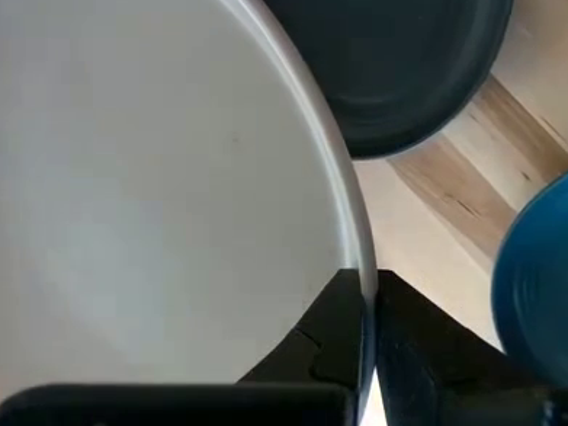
[INFO] the lifted pink plate near <79, 207> depth value: 0.157 m
[INFO] the spot at pixel <462, 346> distance from lens: 0.067 m
[INFO] the spot at pixel <135, 117> depth estimate: 0.136 m
[INFO] front-most of the spot at pixel <459, 298>, the spot at pixel <183, 153>: the spot at pixel <183, 153>
[INFO] the spot at pixel <172, 221> depth estimate: 0.141 m
[INFO] closer: the spot at pixel <420, 314> or the spot at pixel <148, 51>: the spot at pixel <420, 314>
